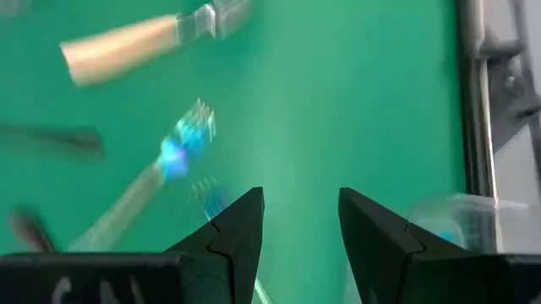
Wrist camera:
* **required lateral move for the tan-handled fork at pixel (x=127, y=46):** left
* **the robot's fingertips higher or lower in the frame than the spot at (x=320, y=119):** lower
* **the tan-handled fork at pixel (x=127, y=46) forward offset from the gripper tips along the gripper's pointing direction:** 9.0 inches
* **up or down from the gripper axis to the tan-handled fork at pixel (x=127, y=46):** up
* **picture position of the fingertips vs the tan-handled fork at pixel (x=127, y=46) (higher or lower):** lower
